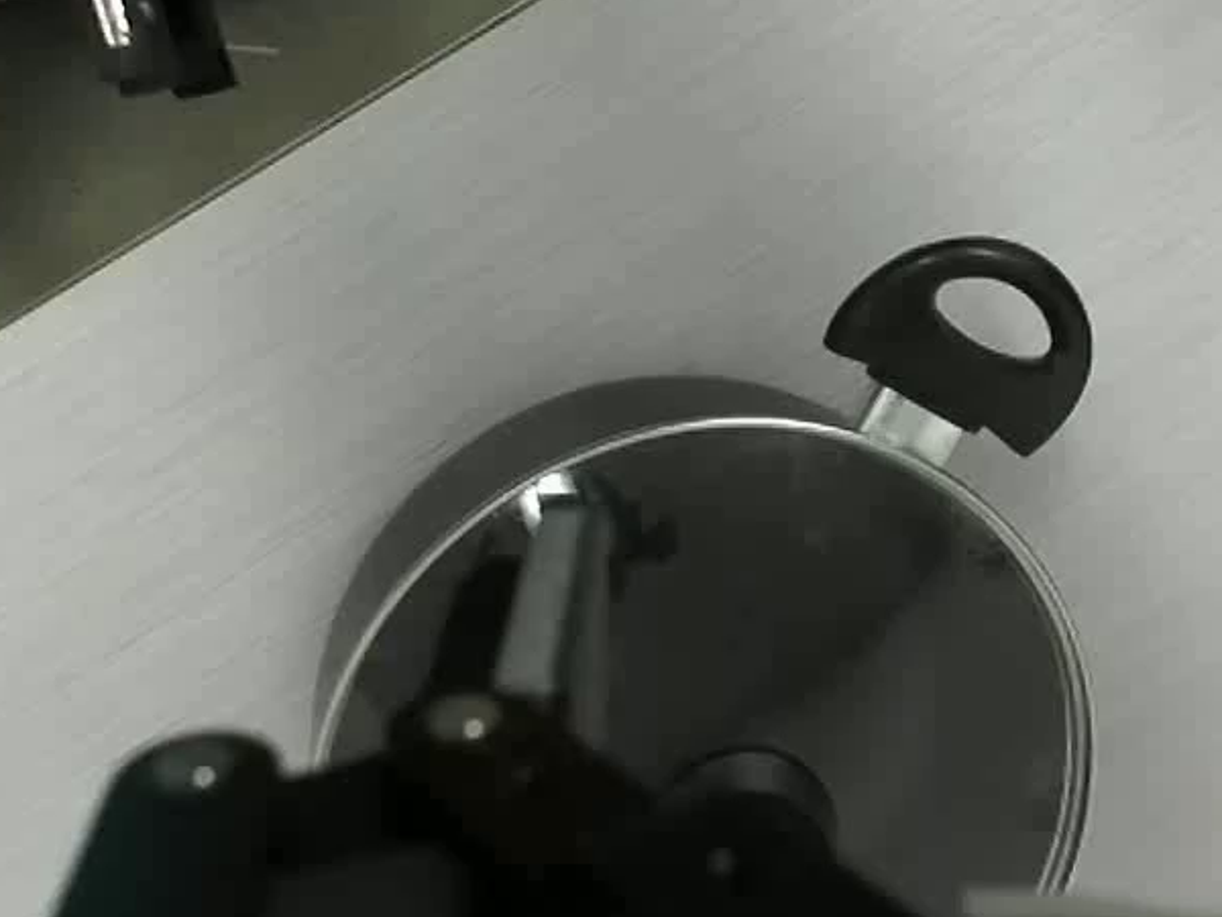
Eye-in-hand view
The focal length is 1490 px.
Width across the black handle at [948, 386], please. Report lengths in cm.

Probably around 7.4 centimeters.

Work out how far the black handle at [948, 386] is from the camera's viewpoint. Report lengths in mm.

Close to 444 millimeters.

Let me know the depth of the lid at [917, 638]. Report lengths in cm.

46.5 centimeters or so.

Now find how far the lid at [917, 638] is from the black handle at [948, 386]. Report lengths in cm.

I get 8.1 centimeters.

